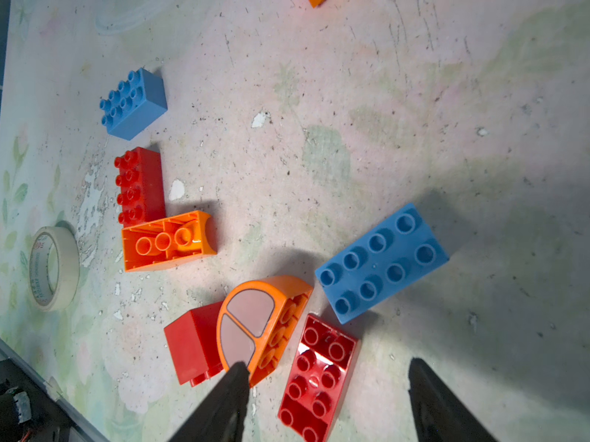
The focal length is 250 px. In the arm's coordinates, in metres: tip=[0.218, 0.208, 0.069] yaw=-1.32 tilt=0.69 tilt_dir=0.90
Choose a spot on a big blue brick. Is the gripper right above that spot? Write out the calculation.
Big blue brick: at (380, 259)
Going straight down, the gripper lands at: (363, 331)
Gap right in the image ≈ 0.013 m
Gap up in the image ≈ 0.038 m
Image right, in the arm's axes = (cos(yaw), sin(yaw)) = (cos(-1.32), sin(-1.32)) = (0.248, -0.969)
Image up, in the arm's axes = (-sin(yaw), cos(yaw)) = (0.969, 0.248)
Move = gap right × image right + gap up × image up = 0.013 × (0.248, -0.969) + 0.038 × (0.969, 0.248) = (0.040, -0.003) m
New position = tip + move = (0.218, 0.208) + (0.040, -0.003) = (0.258, 0.205) m
Length of the move = √(0.040² + (-0.003)²) = 0.040 m
Lined up (within 0.02 m)? 0.040 ≥ 0.02, so no
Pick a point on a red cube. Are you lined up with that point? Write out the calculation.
Red cube: at (191, 351)
Going straight down, the gripper lands at: (363, 331)
Gap right in the image ≈ -0.111 m
Gap up in the image ≈ -0.022 m
Image right, in the arm's axes = (cos(yaw), sin(yaw)) = (cos(-1.32), sin(-1.32)) = (0.248, -0.969)
Image up, in the arm's axes = (-sin(yaw), cos(yaw)) = (0.969, 0.248)
Move = gap right × image right + gap up × image up = -0.111 × (0.248, -0.969) + (-0.022) × (0.969, 0.248) = (-0.049, 0.102) m
New position = tip + move = (0.218, 0.208) + (-0.049, 0.102) = (0.169, 0.310) m
Length of the move = √((-0.049)² + 0.102²) = 0.113 m
Lined up (within 0.02 m)? 0.113 ≥ 0.02, so no
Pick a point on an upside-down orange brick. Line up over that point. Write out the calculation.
Upside-down orange brick: at (167, 241)
Going straight down, the gripper lands at: (363, 331)
Gap right in the image ≈ -0.154 m
Gap up in the image ≈ 0.047 m
Image right, in the arm's axes = (cos(yaw), sin(yaw)) = (cos(-1.32), sin(-1.32)) = (0.248, -0.969)
Image up, in the arm's axes = (-sin(yaw), cos(yaw)) = (0.969, 0.248)
Move = gap right × image right + gap up × image up = -0.154 × (0.248, -0.969) + 0.047 × (0.969, 0.248) = (0.007, 0.161) m
New position = tip + move = (0.218, 0.208) + (0.007, 0.161) = (0.225, 0.369) m
Length of the move = √(0.007² + 0.161²) = 0.161 m
Already lined up (within 0.02 m)? 0.161 ≥ 0.02, so no
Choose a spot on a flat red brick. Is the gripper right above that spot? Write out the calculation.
Flat red brick: at (309, 405)
Going straight down, the gripper lands at: (363, 331)
Gap right in the image ≈ -0.029 m
Gap up in the image ≈ -0.040 m
Image right, in the arm's axes = (cos(yaw), sin(yaw)) = (cos(-1.32), sin(-1.32)) = (0.248, -0.969)
Image up, in the arm's axes = (-sin(yaw), cos(yaw)) = (0.969, 0.248)
Move = gap right × image right + gap up × image up = -0.029 × (0.248, -0.969) + (-0.040) × (0.969, 0.248) = (-0.046, 0.018) m
New position = tip + move = (0.218, 0.208) + (-0.046, 0.018) = (0.172, 0.226) m
Length of the move = √((-0.046)² + 0.018²) = 0.049 m
Lined up (within 0.02 m)? 0.049 ≥ 0.02, so no
